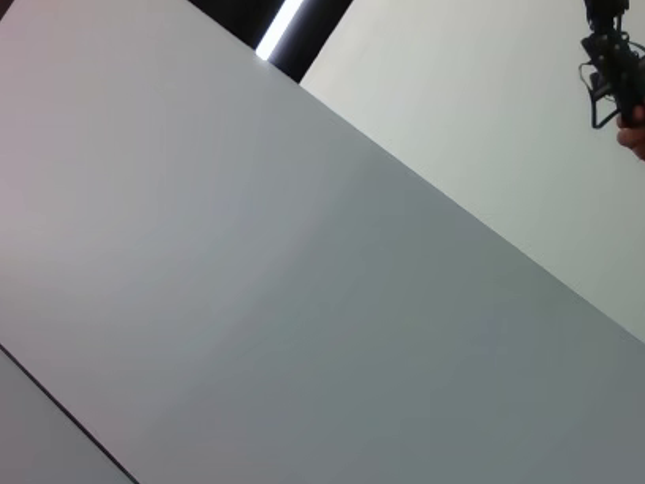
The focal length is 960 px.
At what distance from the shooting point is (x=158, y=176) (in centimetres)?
99.6

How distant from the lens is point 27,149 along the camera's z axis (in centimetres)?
105.8

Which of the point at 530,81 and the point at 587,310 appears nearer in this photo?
the point at 587,310

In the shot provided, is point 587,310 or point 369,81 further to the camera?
point 369,81

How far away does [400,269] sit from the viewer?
888 millimetres

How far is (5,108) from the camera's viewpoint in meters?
1.077

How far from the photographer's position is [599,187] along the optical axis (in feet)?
7.041

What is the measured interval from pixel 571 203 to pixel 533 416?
1423mm

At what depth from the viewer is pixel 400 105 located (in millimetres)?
2591

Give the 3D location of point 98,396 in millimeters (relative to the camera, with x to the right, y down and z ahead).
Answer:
(-225, 156, 978)

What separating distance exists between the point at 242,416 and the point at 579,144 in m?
1.484

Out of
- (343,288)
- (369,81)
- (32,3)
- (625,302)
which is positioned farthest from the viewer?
(369,81)

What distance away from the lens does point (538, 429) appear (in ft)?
2.676

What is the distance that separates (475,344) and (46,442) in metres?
0.427

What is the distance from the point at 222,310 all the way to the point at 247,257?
58mm

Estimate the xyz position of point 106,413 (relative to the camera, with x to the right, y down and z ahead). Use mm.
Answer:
(-216, 172, 971)

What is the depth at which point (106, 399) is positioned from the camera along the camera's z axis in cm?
97.4

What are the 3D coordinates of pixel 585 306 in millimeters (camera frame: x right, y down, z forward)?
(227, 55, 821)

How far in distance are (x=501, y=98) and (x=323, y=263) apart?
152.6cm

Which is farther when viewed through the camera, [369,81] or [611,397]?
[369,81]

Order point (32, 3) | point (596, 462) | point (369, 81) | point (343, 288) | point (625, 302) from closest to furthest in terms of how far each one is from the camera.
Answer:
point (596, 462) → point (343, 288) → point (32, 3) → point (625, 302) → point (369, 81)

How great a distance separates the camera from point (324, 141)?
3.085ft

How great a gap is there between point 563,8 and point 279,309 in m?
1.591
